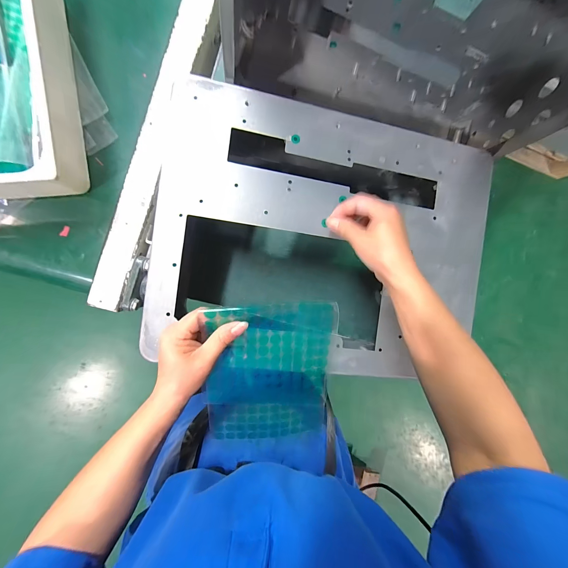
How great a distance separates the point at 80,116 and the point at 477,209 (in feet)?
2.038

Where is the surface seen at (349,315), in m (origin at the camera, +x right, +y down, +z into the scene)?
(0.123, 0.059, 0.494)

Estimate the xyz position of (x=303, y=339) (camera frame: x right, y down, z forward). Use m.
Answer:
(0.021, 0.060, 0.280)

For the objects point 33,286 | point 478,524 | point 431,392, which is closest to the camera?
point 478,524

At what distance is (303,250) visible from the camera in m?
0.469

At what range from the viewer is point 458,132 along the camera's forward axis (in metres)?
0.520

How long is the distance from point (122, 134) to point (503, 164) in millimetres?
1806

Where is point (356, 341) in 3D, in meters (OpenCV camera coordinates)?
(0.135, 0.108, 0.489)

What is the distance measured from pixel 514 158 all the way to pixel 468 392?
1.812 meters

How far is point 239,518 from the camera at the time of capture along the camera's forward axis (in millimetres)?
201

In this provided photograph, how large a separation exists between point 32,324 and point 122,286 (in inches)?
48.28

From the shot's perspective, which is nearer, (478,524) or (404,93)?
(478,524)

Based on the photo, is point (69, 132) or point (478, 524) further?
point (69, 132)

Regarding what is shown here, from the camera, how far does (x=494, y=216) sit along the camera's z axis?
5.084 ft

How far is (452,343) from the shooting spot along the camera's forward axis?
24.6 cm

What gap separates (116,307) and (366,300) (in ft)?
1.409

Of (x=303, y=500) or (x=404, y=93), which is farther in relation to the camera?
(x=404, y=93)

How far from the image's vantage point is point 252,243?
45.5cm

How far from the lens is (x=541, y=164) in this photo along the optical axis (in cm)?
139.6

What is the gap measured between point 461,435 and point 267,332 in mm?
209

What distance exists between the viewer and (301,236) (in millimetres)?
463

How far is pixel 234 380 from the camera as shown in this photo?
283 mm

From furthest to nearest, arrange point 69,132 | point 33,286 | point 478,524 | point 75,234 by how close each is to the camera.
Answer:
point 33,286, point 75,234, point 69,132, point 478,524
